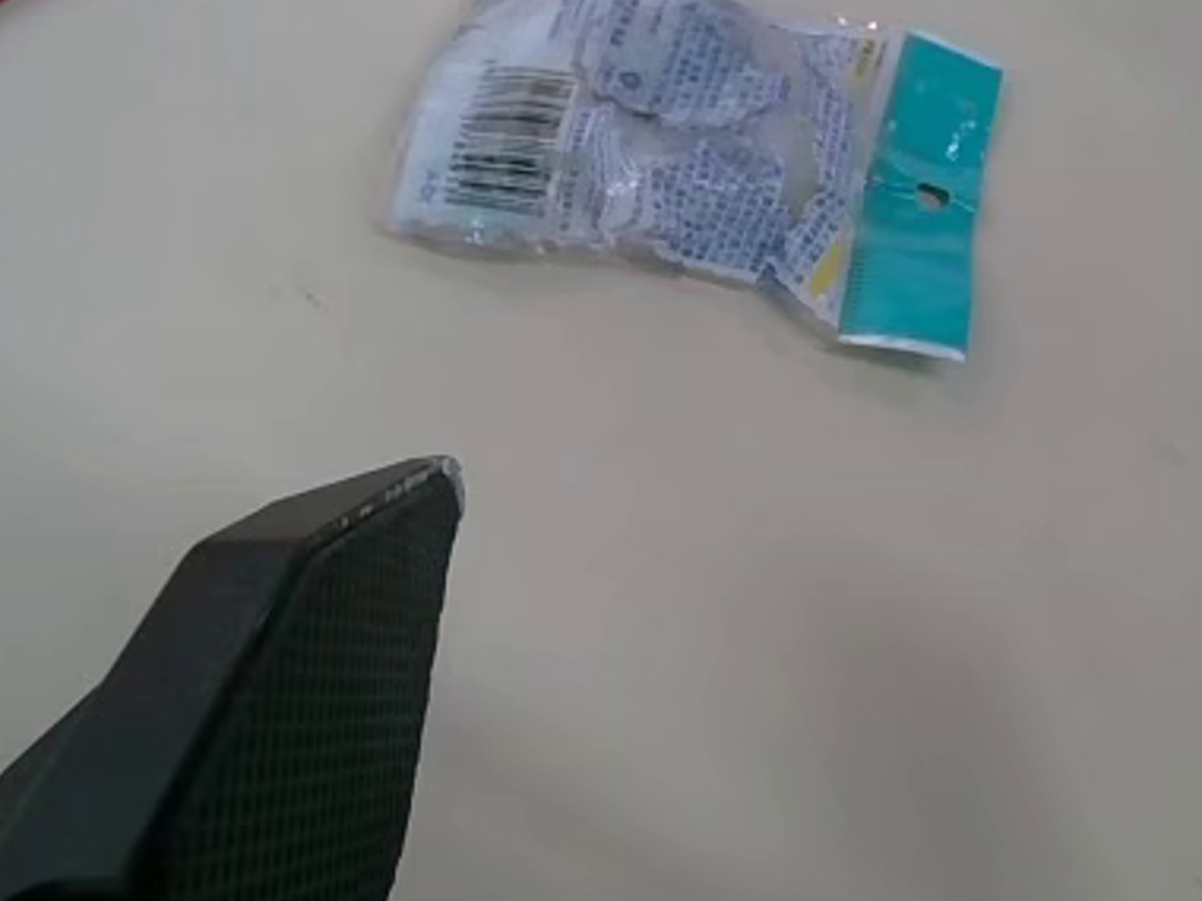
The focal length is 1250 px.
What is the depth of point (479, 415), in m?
0.154
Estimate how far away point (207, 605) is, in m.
0.070
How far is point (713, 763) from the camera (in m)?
0.134
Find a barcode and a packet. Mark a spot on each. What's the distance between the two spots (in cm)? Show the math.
Barcode: at (504, 150), depth: about 18.0 cm
Packet: at (618, 109), depth: about 18.9 cm
Difference in the image plane: about 1.7 cm
Depth difference = 18.9 - 18.0 = 0.9 cm
Straight-line distance = sqrt(difference in the image plane^2 + depth difference^2) = sqrt(1.7^2 + 0.9^2) = 1.9 cm
